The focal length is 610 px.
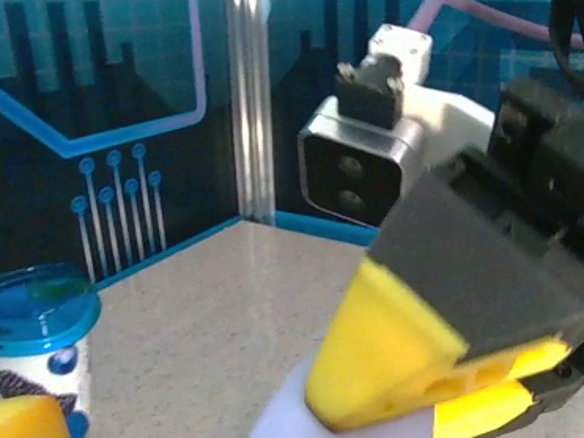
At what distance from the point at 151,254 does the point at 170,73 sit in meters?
0.227

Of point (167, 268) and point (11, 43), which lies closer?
point (11, 43)

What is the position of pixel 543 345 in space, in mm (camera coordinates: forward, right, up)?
(140, 60, -30)

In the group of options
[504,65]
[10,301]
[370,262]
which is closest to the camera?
[370,262]

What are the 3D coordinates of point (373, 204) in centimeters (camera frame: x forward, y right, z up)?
(22.9, 3.1, 0.6)

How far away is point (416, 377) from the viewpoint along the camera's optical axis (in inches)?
5.35

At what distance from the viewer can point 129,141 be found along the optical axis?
73.9 cm

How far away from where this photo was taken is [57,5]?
637 mm

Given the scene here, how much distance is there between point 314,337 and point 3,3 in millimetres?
423

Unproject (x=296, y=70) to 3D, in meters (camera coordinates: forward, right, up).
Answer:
(0.832, 0.008, 0.201)

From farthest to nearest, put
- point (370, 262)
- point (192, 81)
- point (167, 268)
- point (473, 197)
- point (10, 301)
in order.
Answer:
point (192, 81), point (167, 268), point (10, 301), point (473, 197), point (370, 262)

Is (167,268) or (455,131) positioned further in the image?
(167,268)

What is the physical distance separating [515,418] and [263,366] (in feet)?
1.227

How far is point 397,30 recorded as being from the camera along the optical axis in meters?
0.224

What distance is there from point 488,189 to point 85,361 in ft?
1.183

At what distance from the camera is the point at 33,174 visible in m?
0.649

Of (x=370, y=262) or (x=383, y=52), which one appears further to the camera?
(x=383, y=52)

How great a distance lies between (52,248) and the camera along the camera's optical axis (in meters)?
0.680

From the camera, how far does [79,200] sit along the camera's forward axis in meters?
0.697

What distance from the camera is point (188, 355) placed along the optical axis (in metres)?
0.559

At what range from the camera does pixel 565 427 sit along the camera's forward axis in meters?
0.434

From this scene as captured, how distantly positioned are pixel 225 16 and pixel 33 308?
51.7cm

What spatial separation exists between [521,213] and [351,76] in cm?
8.2
